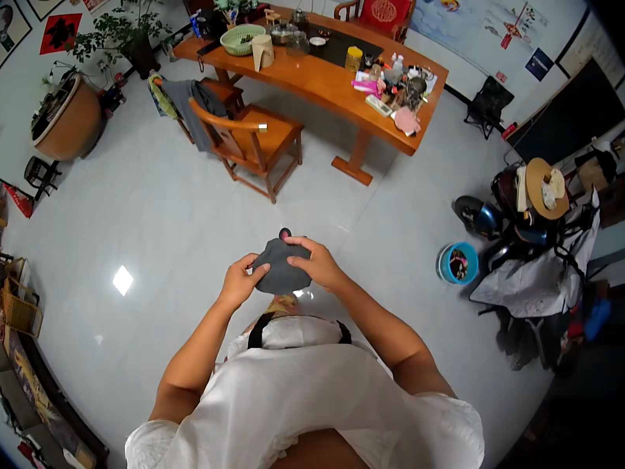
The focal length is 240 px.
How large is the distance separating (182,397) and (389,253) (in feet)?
4.68

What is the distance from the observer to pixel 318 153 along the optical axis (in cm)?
159.3

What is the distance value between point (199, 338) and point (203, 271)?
112.7 cm

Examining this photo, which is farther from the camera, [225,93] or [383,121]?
[225,93]

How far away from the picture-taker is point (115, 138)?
1.56 meters

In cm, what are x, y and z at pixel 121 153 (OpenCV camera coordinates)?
(-169.1, -71.3, 154.7)

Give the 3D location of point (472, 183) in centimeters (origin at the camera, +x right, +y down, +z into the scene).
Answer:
(139.8, -41.5, 171.2)

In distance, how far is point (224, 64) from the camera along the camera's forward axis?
1007mm

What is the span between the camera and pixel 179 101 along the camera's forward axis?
36.41 inches

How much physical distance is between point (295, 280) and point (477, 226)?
143.7cm

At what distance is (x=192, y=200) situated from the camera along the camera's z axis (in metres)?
1.47

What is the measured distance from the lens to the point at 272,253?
0.48 meters

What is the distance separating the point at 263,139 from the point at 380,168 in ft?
2.65

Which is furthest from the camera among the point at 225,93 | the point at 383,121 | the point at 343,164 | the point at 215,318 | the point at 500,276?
the point at 343,164

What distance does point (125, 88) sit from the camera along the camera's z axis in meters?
1.71

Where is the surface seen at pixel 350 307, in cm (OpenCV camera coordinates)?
(7.4, 13.9, 43.9)

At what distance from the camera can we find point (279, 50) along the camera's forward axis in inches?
39.22

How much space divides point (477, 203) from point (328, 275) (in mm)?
1337

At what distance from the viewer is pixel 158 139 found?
5.258 ft

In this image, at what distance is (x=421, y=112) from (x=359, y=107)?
29.1 cm

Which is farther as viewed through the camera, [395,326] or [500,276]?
[500,276]

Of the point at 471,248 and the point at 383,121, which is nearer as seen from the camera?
the point at 383,121

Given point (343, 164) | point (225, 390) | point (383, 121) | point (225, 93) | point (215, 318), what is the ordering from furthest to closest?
point (343, 164) → point (225, 93) → point (383, 121) → point (215, 318) → point (225, 390)
